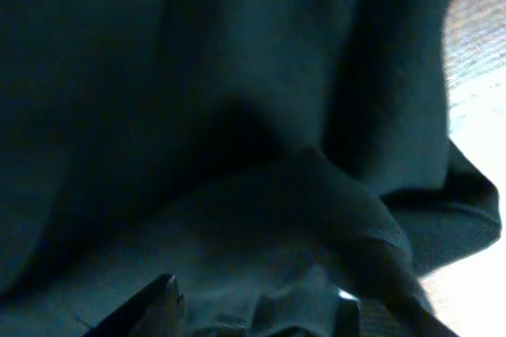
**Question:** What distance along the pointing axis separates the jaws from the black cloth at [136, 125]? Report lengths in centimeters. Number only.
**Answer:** 5.9

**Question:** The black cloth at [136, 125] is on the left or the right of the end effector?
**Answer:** left

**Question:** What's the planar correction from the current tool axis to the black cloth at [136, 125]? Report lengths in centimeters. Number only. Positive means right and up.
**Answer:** (-5.0, 2.5)

